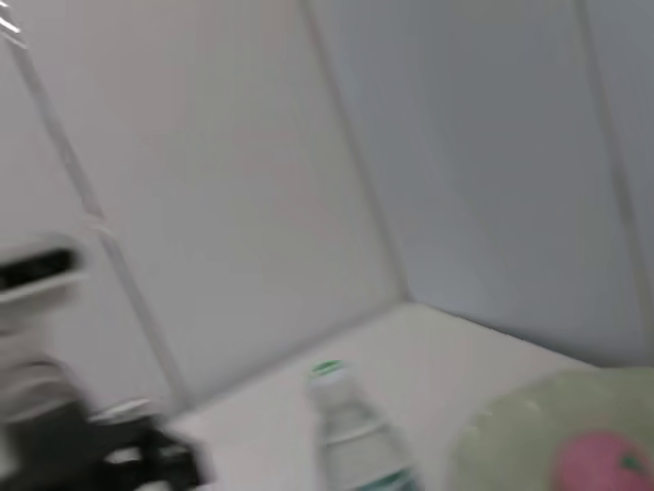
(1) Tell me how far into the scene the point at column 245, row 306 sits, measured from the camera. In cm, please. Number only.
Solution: 85.5
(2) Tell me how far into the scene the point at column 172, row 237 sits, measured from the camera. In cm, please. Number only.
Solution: 80.7
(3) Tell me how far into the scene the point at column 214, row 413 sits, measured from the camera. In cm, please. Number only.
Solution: 78.9
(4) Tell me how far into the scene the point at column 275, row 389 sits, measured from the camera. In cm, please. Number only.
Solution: 79.7
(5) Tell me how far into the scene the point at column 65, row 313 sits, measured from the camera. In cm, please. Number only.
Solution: 76.4
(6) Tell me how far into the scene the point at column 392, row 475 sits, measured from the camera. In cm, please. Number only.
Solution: 38.7
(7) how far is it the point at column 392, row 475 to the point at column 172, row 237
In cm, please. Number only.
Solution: 51.1
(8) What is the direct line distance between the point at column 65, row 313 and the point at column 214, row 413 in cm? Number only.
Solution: 22.0
